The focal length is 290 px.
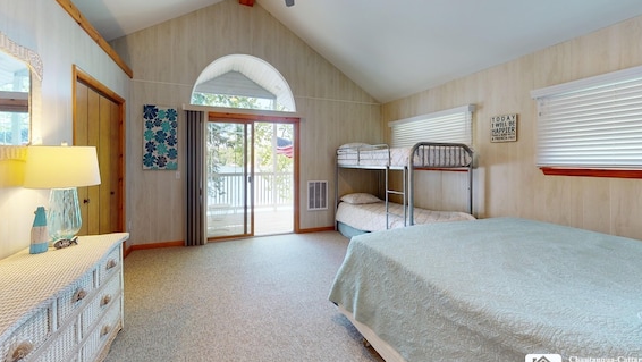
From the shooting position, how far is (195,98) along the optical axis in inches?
203

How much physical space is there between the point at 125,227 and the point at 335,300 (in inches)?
123

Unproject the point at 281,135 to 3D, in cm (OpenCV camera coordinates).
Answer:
(-99, -113, 717)

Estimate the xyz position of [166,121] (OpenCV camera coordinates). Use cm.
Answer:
(-227, -86, 410)

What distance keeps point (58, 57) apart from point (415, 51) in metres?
3.77

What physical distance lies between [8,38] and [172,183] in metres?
2.89

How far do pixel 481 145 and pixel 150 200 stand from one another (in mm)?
4565

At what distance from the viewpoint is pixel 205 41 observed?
434 centimetres

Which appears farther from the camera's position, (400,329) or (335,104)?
(335,104)

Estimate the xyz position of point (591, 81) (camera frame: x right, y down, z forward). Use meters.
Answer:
(2.37, -0.87, 2.67)

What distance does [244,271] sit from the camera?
3.21 metres

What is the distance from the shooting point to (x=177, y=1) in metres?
3.77

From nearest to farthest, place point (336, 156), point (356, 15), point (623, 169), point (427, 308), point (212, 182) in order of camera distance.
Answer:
1. point (427, 308)
2. point (623, 169)
3. point (356, 15)
4. point (212, 182)
5. point (336, 156)

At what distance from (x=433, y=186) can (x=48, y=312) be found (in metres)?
4.41

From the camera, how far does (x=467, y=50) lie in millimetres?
3502

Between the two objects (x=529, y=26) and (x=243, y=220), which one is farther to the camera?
(x=243, y=220)

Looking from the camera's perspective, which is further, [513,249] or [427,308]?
[513,249]

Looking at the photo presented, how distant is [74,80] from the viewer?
231cm

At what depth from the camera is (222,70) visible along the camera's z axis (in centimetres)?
567

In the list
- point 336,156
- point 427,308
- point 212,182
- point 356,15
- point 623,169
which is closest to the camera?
point 427,308

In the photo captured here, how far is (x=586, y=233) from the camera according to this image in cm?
241

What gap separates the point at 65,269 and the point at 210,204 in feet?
10.4

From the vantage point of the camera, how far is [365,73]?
4961 millimetres
